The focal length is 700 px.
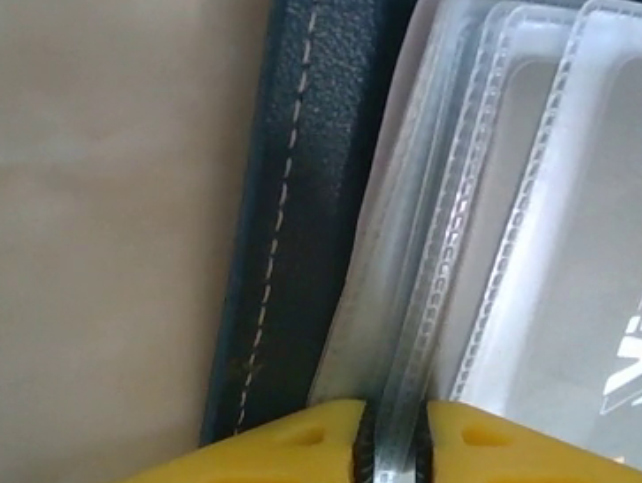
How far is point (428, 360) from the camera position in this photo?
0.088m

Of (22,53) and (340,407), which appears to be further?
(340,407)

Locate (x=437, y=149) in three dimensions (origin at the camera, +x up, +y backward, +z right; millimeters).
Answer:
(10, -75, 13)

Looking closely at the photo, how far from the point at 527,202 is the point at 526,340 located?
0.073ft

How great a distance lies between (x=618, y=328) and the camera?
0.105m

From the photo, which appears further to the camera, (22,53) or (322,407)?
(322,407)

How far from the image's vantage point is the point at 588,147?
3.28 inches

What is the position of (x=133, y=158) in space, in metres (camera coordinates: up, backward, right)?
(0.008, -0.070, -0.018)

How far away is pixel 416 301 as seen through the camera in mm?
84

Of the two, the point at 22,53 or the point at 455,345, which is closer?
the point at 22,53

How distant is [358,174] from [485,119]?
15 mm

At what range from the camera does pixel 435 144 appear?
0.245 feet

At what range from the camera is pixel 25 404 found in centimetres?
7.6

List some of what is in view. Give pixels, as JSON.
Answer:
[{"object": "clear plastic sleeves", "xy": [453, 191]}]

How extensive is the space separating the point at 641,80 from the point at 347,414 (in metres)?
0.055

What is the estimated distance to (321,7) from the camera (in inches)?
2.63

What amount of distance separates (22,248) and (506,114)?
5.1 centimetres

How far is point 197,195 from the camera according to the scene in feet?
0.245
